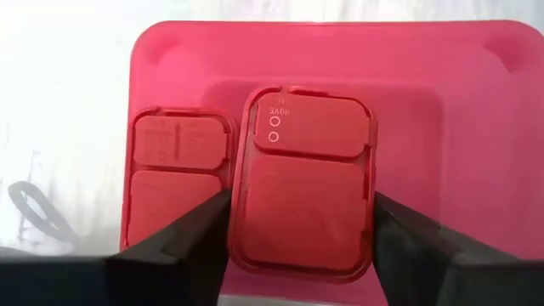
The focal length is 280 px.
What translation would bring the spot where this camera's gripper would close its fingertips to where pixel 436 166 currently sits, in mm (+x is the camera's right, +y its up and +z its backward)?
(95, 12, -68)

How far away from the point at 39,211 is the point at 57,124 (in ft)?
0.225

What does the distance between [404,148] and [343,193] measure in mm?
111

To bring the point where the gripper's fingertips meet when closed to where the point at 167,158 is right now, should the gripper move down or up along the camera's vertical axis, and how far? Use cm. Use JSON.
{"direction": "up", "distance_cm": 1.8}

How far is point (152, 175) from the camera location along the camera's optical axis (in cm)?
10.8

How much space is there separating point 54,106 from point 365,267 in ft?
0.798

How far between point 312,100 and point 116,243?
19.1 cm

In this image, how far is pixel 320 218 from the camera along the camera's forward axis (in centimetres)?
8.8

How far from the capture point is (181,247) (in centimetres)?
6.1

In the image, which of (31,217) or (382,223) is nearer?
(382,223)

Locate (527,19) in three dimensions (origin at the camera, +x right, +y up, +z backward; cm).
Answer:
(16.6, 8.9, -17.9)

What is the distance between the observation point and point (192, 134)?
0.108m

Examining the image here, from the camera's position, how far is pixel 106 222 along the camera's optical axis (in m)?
0.206

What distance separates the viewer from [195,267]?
6.4cm

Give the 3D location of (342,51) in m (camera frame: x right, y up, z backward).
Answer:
(0.045, 0.069, -0.182)

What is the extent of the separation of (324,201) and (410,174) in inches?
4.55

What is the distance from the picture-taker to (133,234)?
0.107m

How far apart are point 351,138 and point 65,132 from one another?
0.220 meters

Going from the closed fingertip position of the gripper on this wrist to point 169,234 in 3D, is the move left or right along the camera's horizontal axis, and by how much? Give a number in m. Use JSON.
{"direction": "left", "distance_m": 0.036}

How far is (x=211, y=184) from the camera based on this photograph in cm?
10.6

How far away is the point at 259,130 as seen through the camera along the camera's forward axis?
9.2cm

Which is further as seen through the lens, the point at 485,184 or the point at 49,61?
the point at 49,61

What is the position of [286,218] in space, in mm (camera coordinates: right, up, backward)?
(4, -20, -89)

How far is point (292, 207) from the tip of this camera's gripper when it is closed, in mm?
21

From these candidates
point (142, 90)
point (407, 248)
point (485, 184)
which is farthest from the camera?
point (142, 90)

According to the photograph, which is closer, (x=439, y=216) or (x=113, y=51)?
(x=439, y=216)

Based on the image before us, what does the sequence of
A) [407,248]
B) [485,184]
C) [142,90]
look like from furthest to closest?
[142,90]
[485,184]
[407,248]
